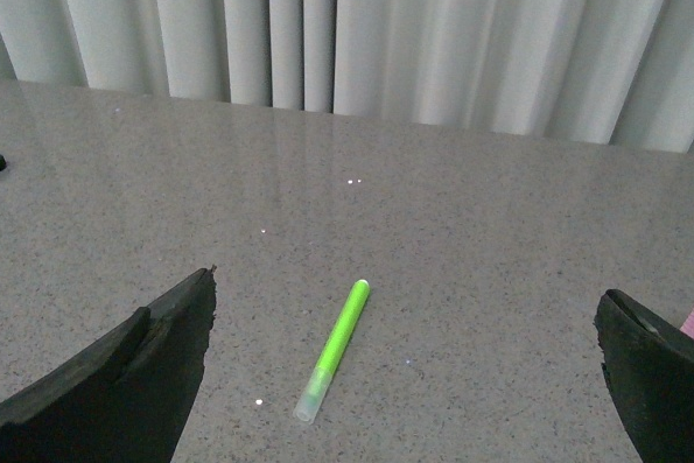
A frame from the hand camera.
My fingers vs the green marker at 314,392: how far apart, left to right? Left 4.2 cm.
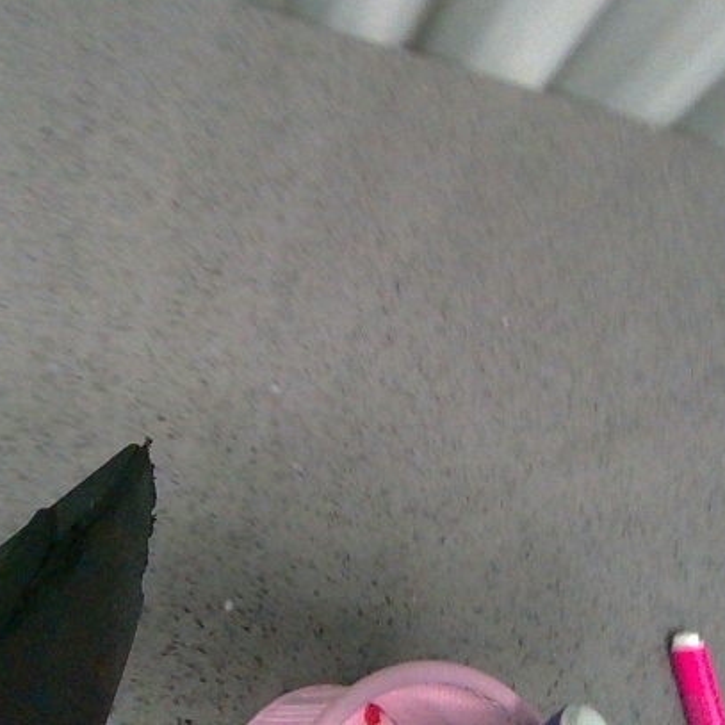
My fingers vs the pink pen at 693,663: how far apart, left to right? Right 14.0 cm.
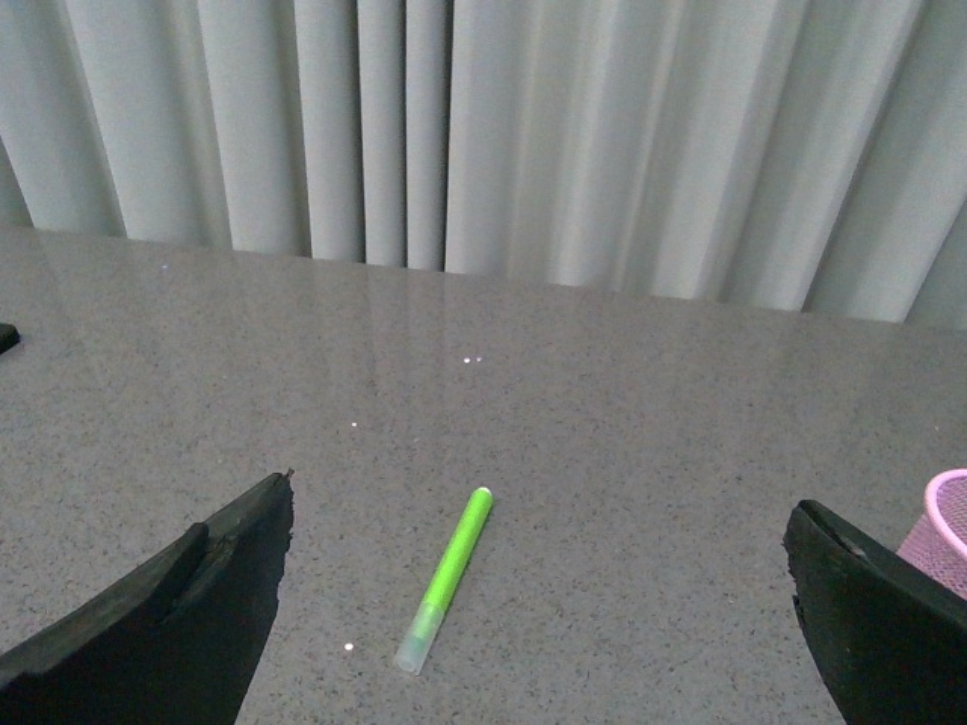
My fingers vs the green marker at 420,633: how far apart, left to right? Left 4.2 cm.
